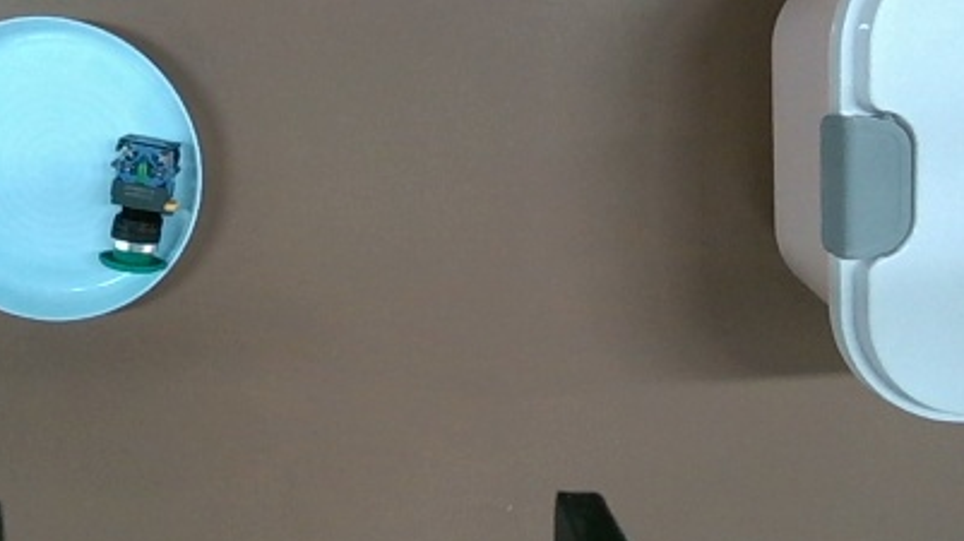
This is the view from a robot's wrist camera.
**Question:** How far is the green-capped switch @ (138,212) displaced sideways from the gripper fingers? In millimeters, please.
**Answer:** left by 110 mm

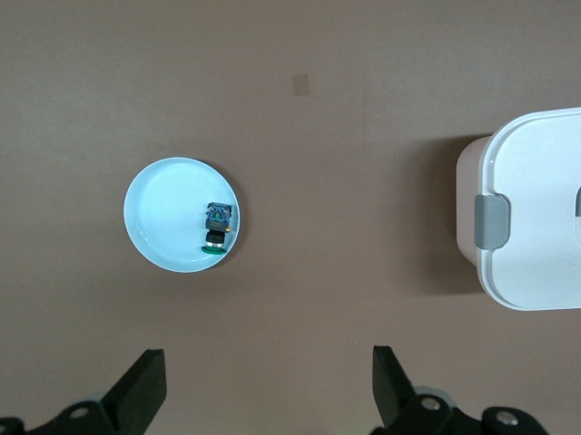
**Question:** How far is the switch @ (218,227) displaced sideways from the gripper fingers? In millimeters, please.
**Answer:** left by 105 mm

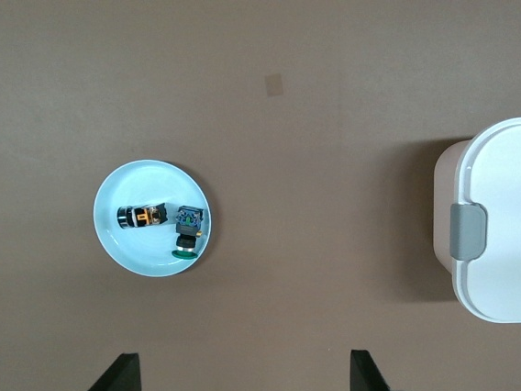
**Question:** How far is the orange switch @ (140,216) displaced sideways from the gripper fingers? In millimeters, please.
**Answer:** left by 182 mm

